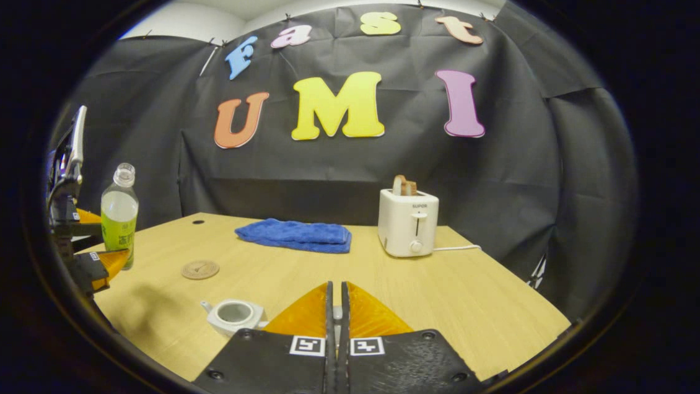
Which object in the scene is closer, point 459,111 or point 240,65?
point 459,111

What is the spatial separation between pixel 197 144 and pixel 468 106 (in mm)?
1239

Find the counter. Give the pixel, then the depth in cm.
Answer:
[469,297], 25.5 cm

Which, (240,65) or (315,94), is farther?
(240,65)

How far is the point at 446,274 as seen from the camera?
35.3 cm

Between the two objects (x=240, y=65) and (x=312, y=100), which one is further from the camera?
(x=240, y=65)

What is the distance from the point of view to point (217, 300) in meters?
0.232

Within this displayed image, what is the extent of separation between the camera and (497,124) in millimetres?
521

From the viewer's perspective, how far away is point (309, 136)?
2.319 feet

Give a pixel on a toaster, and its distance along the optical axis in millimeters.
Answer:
[407, 223], 439 millimeters

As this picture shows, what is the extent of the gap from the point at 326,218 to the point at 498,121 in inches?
31.00

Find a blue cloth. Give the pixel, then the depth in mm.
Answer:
(295, 235), 552 mm

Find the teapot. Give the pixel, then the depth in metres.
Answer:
(233, 315), 0.168 metres

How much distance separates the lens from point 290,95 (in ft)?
2.308

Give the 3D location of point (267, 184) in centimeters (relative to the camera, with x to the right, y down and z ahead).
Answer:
(-33.4, -5.9, 74.8)

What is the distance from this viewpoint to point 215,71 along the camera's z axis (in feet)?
2.473

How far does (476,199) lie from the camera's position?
605mm

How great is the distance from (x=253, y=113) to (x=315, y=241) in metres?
0.703

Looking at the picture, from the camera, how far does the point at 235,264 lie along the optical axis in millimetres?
372

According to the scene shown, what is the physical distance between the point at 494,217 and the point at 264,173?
918 mm

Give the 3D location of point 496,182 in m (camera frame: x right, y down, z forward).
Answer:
(0.531, -0.060, 0.565)
